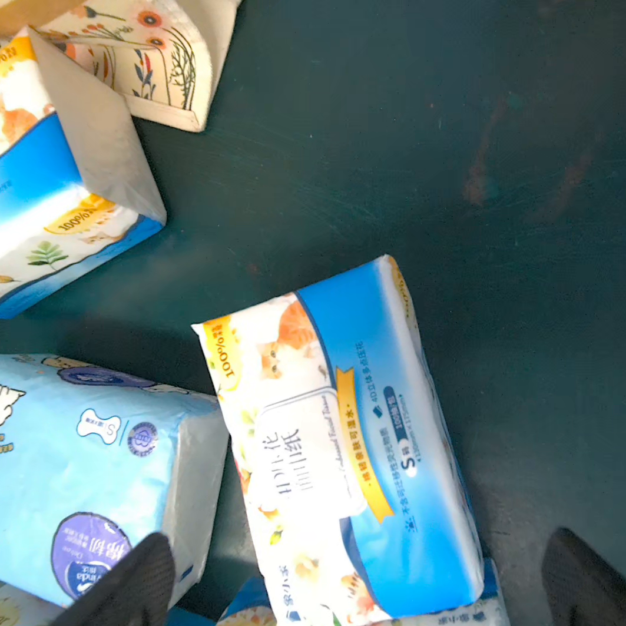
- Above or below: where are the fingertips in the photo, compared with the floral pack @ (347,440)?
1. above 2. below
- 2
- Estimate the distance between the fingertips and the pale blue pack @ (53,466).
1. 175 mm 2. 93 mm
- 1
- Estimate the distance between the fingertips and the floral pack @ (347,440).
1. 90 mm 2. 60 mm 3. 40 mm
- 2
